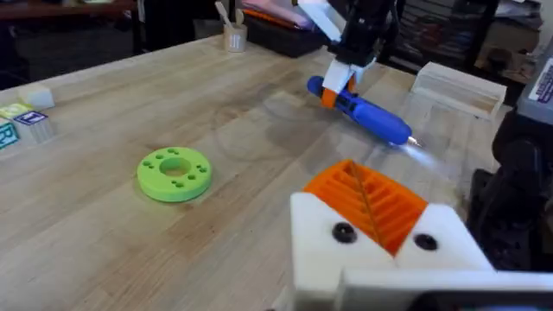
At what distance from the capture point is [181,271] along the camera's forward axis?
29.9 cm

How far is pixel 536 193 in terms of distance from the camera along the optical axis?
355mm

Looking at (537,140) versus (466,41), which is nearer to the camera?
(537,140)

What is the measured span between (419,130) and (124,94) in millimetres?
547

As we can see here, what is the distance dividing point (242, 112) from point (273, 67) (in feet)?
0.79

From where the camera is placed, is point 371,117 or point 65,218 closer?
point 65,218

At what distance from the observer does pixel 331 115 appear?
600 millimetres

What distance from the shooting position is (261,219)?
14.38 inches

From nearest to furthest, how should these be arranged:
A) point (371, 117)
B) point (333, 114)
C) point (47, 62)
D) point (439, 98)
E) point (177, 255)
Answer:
point (177, 255)
point (371, 117)
point (333, 114)
point (439, 98)
point (47, 62)

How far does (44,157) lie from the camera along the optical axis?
0.40 m

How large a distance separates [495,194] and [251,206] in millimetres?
295

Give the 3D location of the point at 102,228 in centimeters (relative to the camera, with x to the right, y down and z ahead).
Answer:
(-17.7, 7.2, 32.5)

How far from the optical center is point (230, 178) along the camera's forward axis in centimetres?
41.5

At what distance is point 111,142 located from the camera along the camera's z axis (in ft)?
1.44

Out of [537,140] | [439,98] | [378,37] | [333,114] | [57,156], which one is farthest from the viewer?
[439,98]

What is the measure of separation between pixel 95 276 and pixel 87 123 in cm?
27.0

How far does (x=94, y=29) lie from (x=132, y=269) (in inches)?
132.44

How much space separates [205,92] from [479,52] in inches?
57.04

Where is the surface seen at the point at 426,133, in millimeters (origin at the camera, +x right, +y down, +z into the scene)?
(290, -48, 599)

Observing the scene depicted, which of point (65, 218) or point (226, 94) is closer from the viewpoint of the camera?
point (65, 218)

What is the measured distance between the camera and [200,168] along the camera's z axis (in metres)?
0.39

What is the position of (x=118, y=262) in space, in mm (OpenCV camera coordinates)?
(-147, 98, 298)

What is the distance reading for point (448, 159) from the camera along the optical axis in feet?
1.75
